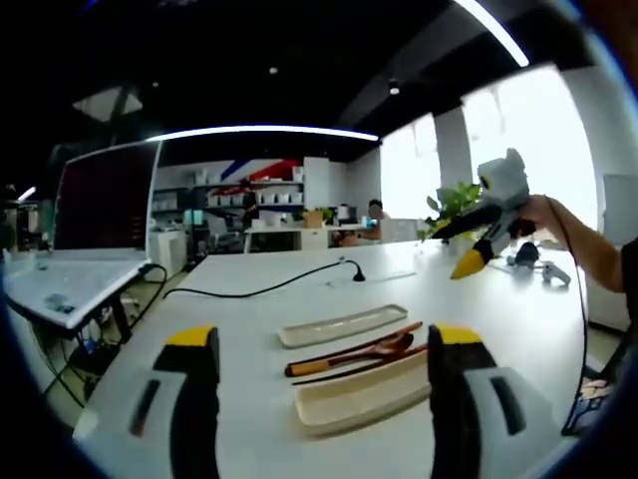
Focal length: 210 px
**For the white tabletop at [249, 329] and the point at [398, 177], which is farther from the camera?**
That's the point at [398, 177].

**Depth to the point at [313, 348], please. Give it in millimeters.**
The point at [313, 348] sits about 274 mm away.

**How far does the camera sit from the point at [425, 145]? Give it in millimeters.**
It's 3052 mm away.

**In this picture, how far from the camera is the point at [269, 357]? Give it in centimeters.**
Close to 25 cm.

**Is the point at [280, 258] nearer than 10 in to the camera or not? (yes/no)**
no

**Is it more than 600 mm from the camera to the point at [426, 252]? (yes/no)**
yes

